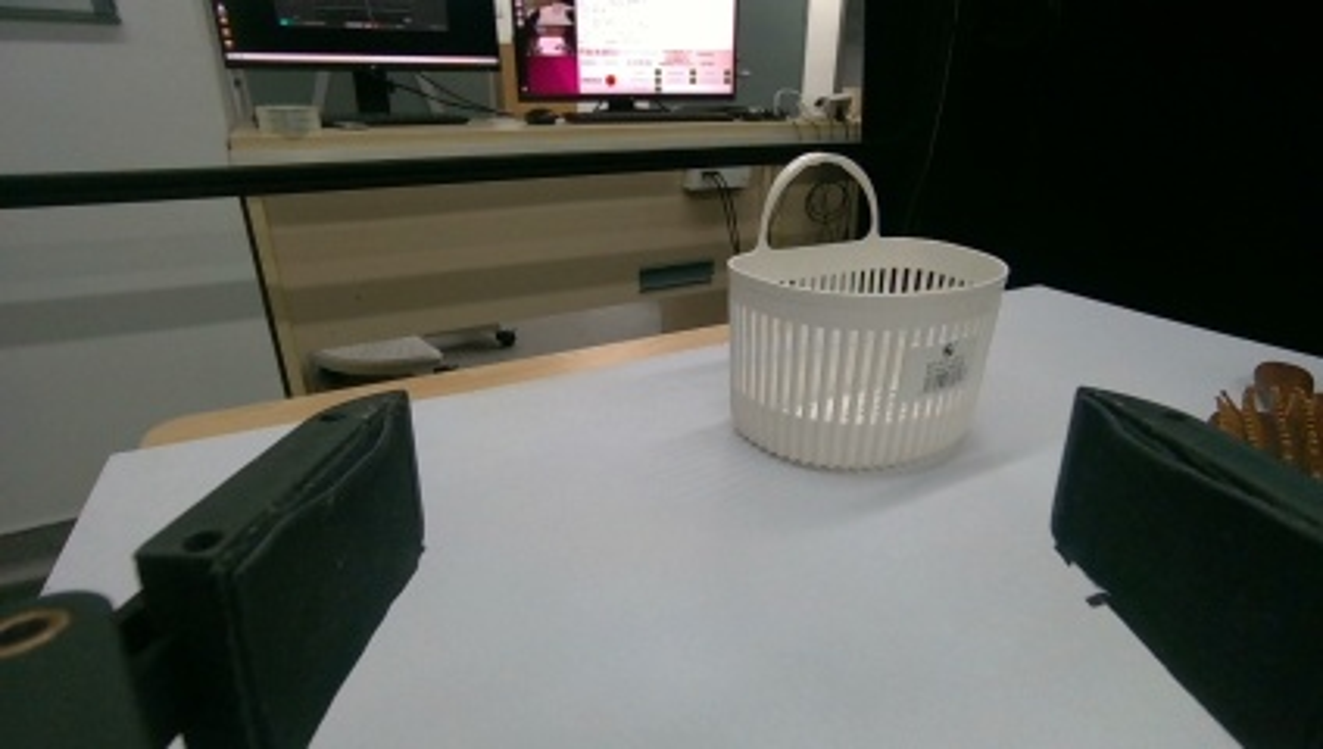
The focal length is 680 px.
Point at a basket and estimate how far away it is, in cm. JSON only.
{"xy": [865, 313], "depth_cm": 32.4}
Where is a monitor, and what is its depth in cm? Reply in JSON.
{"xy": [619, 54], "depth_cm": 177.8}
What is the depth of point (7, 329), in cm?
113.4
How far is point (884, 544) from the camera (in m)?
0.31
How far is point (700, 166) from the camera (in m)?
1.30
